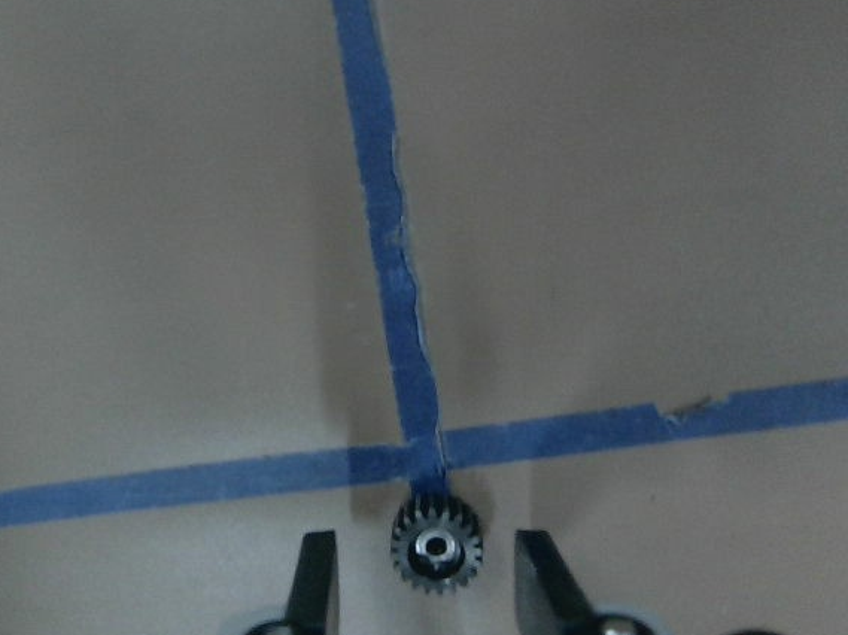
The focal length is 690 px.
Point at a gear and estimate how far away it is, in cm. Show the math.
Pixel: (435, 532)
Edge pixels: (436, 495), (436, 592)
Apparent size = 592 - 495 = 97 px
Physical size ≈ 2.3 cm
Distance from the camera = focal length * physical size / apparent size = 690 * 2.3 / 97 = 16.4 cm
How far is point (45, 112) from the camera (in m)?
0.164
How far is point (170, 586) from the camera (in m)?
0.182
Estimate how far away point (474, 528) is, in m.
0.167
